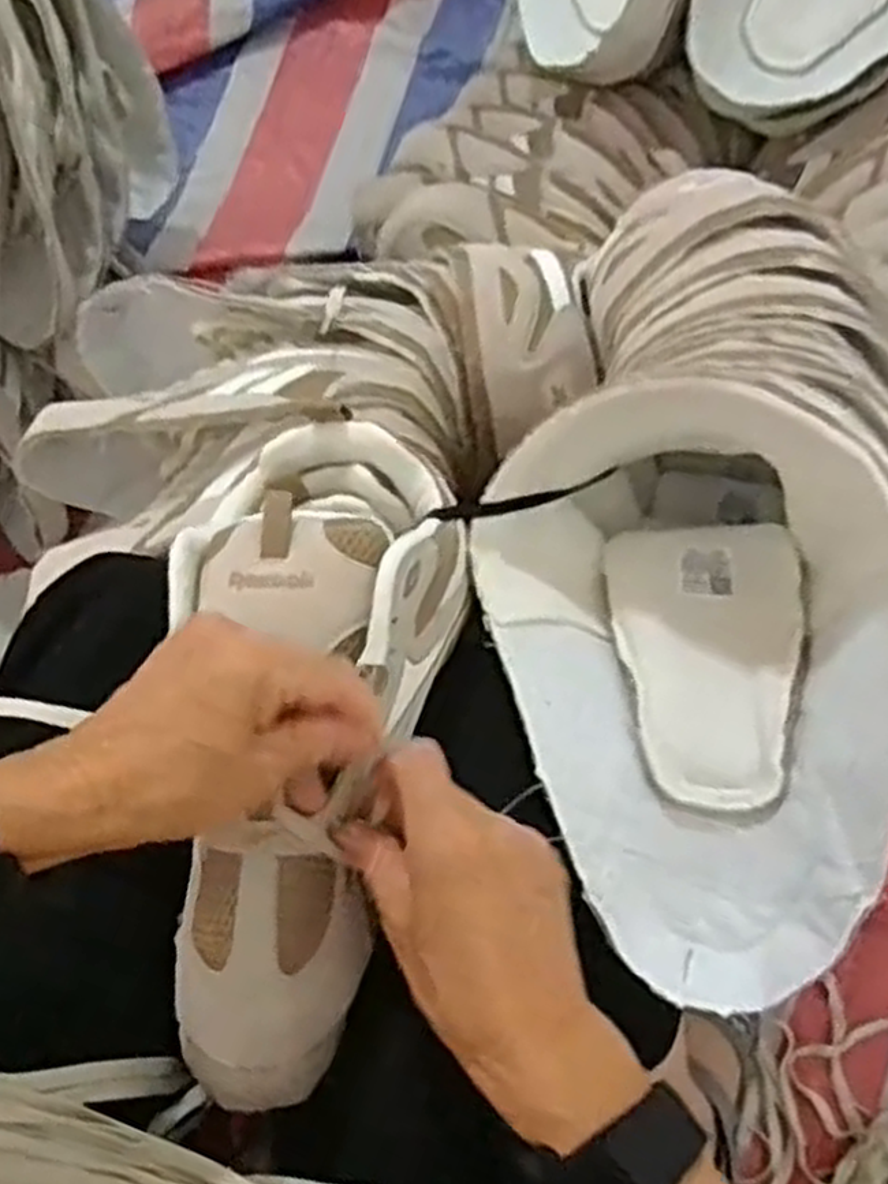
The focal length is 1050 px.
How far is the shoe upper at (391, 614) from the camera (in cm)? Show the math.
Edges: (312, 423), (307, 1095)
True span ≈ 26.9 cm
Span in pixels = √((312 − 307)² + (1095 − 423)²) = 672 px
Distance = focal length × true span / span in pixels = 1050 × 26.9 / 672 = 42.0 cm
